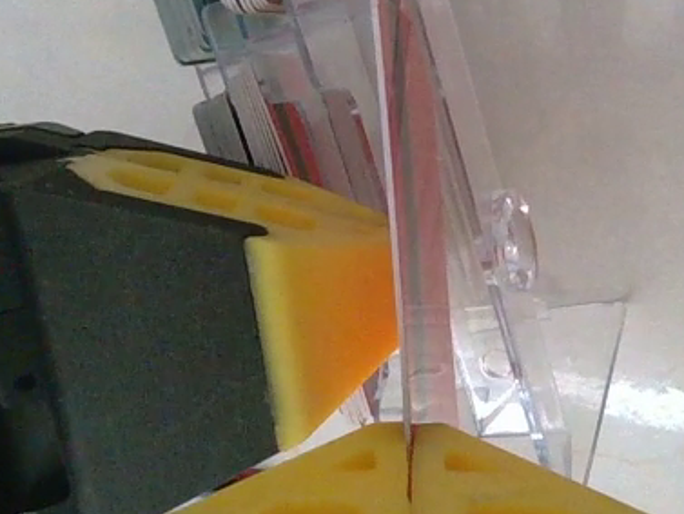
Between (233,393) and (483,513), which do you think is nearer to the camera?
(483,513)

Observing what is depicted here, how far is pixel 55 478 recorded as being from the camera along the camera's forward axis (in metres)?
0.126

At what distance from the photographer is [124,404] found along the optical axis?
0.111 m

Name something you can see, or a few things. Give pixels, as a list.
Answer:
- thin credit card [403,224]

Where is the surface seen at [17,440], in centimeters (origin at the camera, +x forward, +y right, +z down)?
(12.4, -5.3, 3.0)

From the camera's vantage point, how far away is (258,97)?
16.5 cm

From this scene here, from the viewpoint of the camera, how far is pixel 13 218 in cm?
10.3

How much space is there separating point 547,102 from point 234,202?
0.359 feet

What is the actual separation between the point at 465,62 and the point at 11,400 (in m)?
0.142

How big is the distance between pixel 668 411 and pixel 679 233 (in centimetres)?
5.8

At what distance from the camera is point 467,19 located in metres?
0.194

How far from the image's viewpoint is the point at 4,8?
27.2cm

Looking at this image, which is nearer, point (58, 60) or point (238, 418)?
point (238, 418)

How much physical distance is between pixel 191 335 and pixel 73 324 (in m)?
0.017

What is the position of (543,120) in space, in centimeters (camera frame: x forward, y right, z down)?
(19.6, 5.7, -3.8)

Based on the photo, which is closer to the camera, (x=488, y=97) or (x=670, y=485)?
(x=488, y=97)

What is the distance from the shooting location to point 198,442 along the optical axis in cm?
11.3

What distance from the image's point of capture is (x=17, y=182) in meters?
0.102
